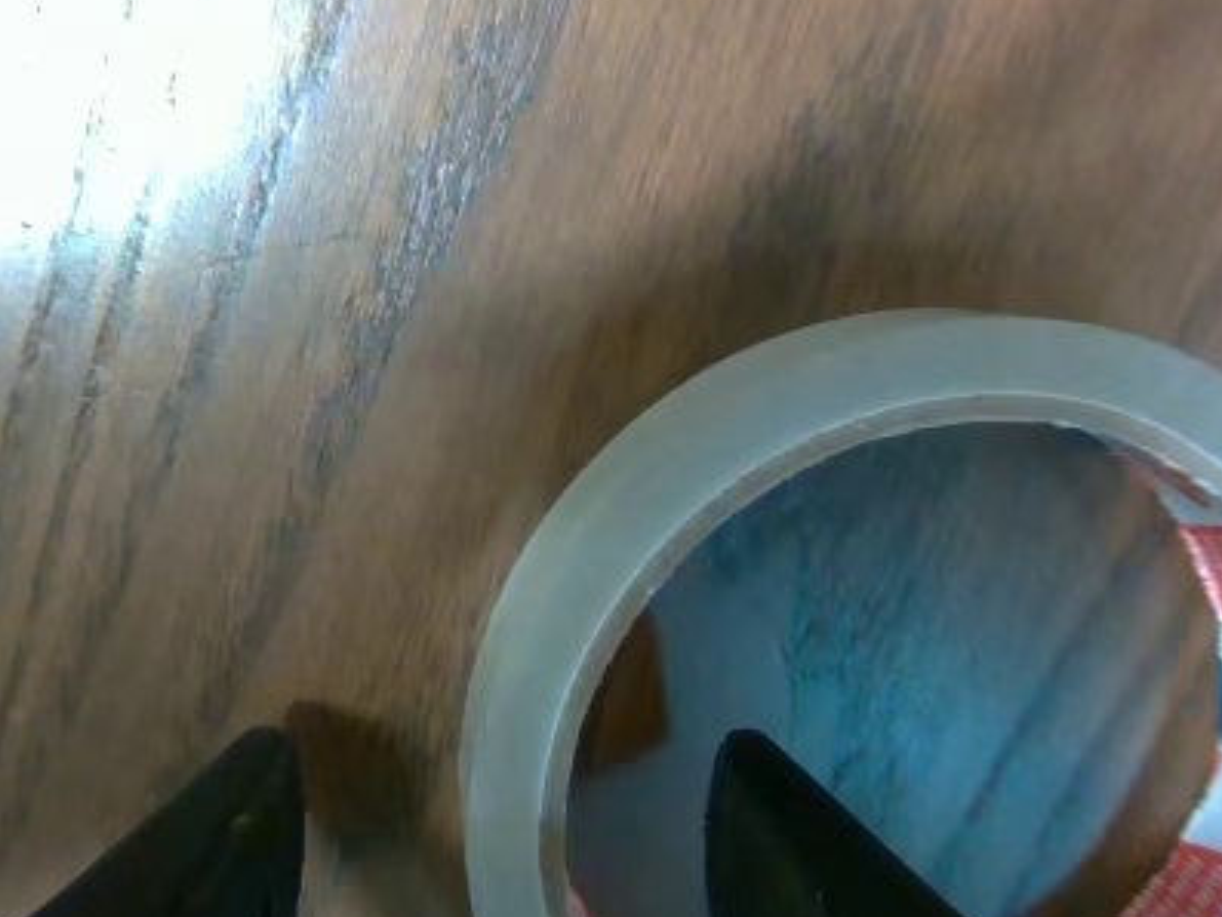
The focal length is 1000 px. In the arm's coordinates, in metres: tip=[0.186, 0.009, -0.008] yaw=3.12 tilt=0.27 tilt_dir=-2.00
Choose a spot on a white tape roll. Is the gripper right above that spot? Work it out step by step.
White tape roll: pixel (863, 380)
Where the gripper would land: (487, 786)
Gap right in the picture ≈ 0.032 m
Gap up in the picture ≈ 0.040 m
Picture right, in the arm's axes = (cos(yaw), sin(yaw)) = (cos(3.12), sin(3.12)) = (-1.000, 0.022)
Picture up, in the arm's axes = (-sin(yaw), cos(yaw)) = (-0.022, -1.000)
Move = gap right * picture right + gap up * picture up = 0.032 * (-1.000, 0.022) + 0.040 * (-0.022, -1.000) = (-0.033, -0.039) m
New position = tip + move = (0.186, 0.009) + (-0.033, -0.039) = (0.153, -0.030) m
Length of the move = sqrt((-0.033)^2 + (-0.039)^2) = 0.051 m
Lined up (within 0.02 m)? 0.051 >= 0.02, so no
